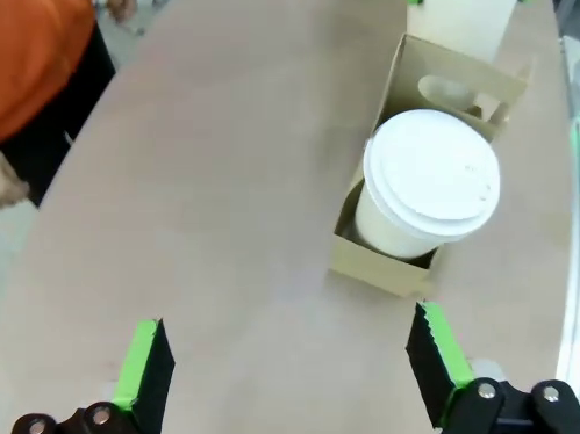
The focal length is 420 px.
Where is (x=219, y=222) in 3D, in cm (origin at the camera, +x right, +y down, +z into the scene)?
(-7.3, 0.5, 43.4)

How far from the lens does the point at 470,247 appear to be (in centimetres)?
40.9

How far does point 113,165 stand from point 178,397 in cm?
27.6

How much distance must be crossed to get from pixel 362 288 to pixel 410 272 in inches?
3.15

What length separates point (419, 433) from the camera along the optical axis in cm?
33.9

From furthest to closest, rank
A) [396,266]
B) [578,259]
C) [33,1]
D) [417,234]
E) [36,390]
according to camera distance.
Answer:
[578,259], [33,1], [36,390], [396,266], [417,234]

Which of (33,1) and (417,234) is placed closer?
(417,234)

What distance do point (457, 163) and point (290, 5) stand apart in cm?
42.9

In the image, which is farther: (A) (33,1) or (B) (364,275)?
(A) (33,1)

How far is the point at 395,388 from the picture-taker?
1.173 feet

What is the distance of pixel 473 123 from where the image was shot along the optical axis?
0.274m

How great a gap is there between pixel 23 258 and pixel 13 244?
130.7cm

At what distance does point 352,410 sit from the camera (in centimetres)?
35.2

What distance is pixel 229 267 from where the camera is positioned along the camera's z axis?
16.27 inches

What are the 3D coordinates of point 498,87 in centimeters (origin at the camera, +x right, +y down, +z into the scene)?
(13.2, -8.1, 23.6)

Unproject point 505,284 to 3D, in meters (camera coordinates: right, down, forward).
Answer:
(0.220, 0.069, 0.391)

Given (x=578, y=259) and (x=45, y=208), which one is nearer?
(x=45, y=208)

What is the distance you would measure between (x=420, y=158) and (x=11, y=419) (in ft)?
1.547

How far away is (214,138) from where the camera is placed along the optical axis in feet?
1.559

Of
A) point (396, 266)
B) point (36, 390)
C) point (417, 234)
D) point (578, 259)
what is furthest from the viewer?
point (578, 259)

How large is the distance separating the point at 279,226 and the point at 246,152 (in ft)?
0.320

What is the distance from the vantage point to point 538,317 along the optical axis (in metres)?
0.375

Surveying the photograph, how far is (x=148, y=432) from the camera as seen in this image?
99 millimetres
